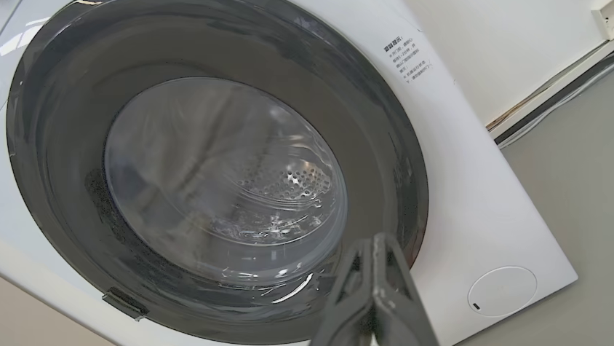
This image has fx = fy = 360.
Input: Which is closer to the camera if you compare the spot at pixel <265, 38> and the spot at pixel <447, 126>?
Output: the spot at pixel <265, 38>
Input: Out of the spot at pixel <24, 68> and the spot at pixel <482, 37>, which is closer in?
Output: the spot at pixel <24, 68>
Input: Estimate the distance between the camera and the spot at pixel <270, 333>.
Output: 49.9 centimeters
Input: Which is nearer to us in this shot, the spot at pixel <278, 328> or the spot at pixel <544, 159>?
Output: the spot at pixel <278, 328>
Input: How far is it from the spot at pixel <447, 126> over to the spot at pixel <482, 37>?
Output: 54.3 centimeters
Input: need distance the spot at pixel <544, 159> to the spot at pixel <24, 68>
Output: 84.0 centimeters
